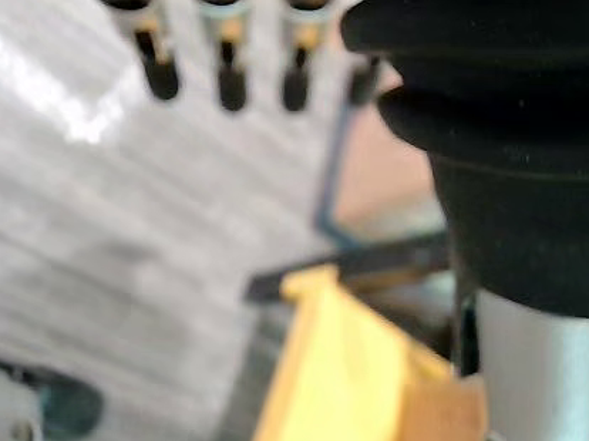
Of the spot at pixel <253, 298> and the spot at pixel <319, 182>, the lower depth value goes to the spot at pixel <253, 298>.
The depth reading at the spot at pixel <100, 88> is 59.6 centimetres.
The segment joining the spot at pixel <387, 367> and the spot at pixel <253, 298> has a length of 21.1 centimetres.
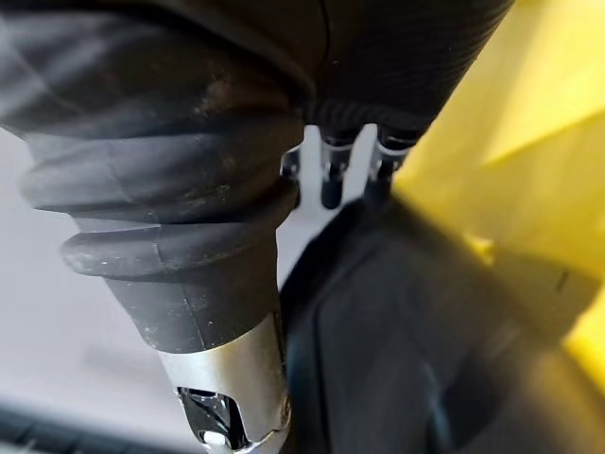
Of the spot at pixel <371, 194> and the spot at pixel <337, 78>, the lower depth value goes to the spot at pixel <337, 78>.
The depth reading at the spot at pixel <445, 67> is 6.9 centimetres.
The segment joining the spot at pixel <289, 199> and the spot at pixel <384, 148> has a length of 9.0 centimetres.
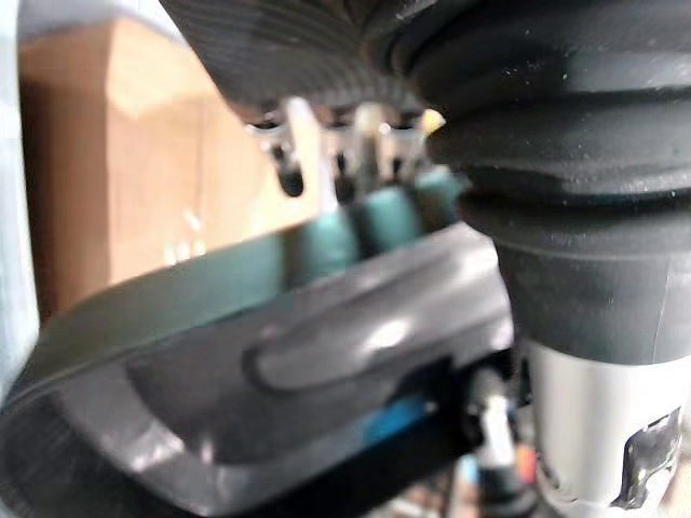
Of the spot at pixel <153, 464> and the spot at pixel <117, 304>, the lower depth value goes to the spot at pixel <117, 304>.
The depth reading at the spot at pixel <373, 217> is 10.2 centimetres.
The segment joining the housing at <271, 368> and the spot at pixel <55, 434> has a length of 7.1 centimetres.
